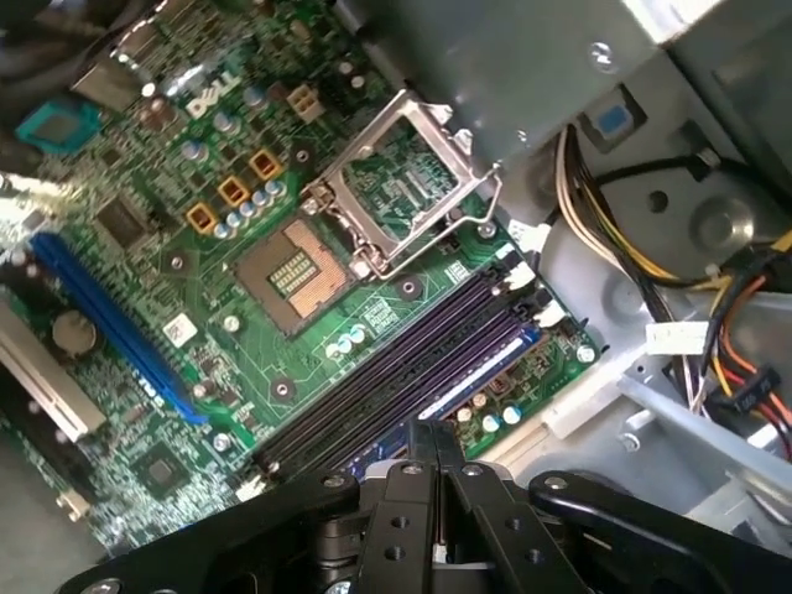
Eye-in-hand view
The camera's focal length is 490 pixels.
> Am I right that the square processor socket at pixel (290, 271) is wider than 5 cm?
no
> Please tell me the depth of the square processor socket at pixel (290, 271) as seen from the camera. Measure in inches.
8.7 in
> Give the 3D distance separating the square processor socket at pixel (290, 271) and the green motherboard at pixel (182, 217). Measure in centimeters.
5.5 cm
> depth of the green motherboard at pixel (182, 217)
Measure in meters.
0.220 m
